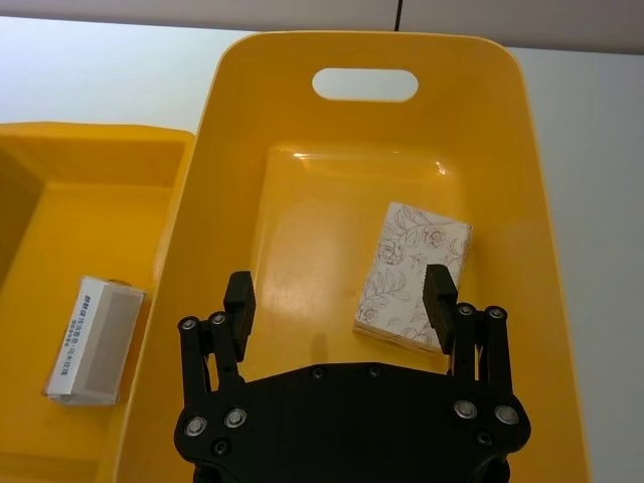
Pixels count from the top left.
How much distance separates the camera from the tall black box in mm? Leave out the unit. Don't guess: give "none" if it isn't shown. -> none
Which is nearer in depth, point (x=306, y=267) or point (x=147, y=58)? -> point (x=306, y=267)
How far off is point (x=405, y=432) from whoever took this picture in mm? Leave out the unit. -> 103
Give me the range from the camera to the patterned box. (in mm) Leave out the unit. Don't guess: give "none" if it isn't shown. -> 289
